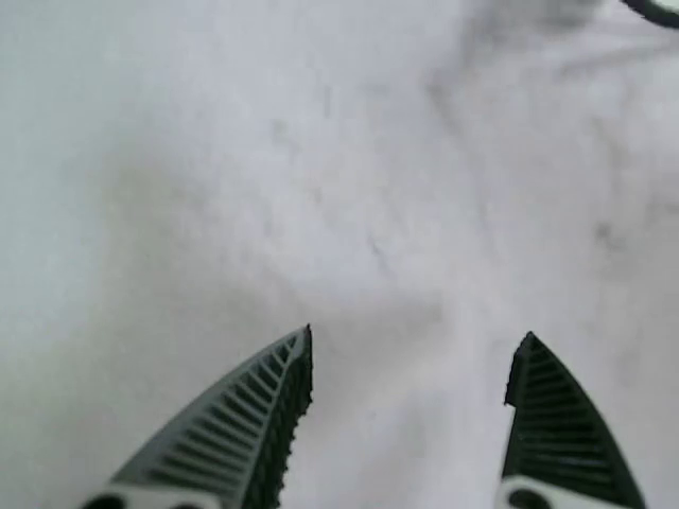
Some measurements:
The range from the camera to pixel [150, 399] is 16 centimeters.
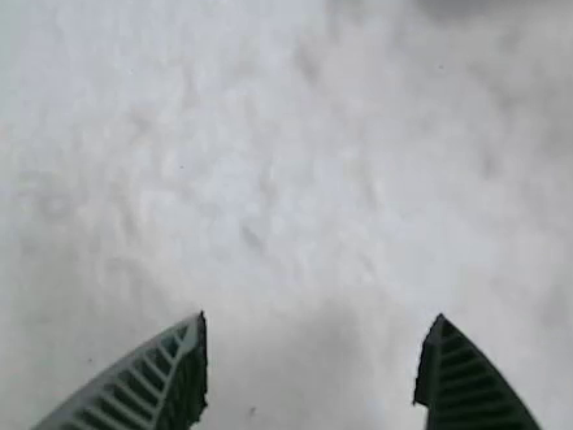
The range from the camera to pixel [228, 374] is 15 centimeters.
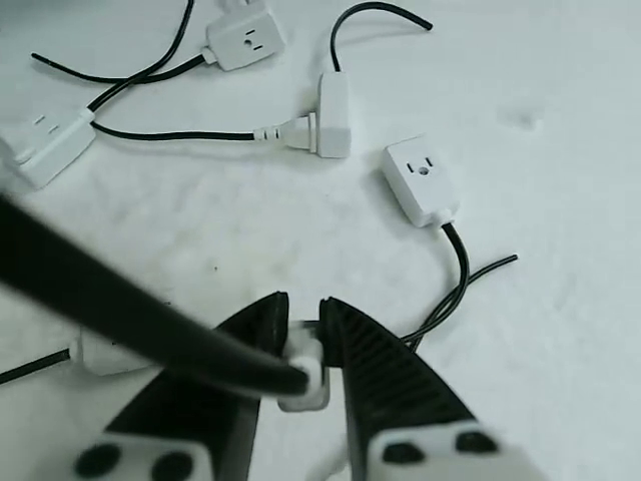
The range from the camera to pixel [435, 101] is 31 centimeters.
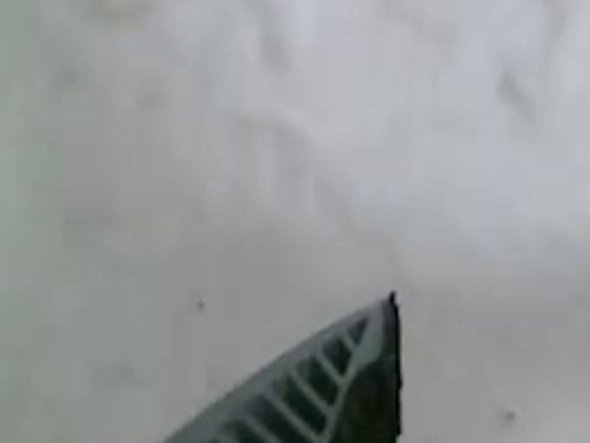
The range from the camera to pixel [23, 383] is 16 centimeters.
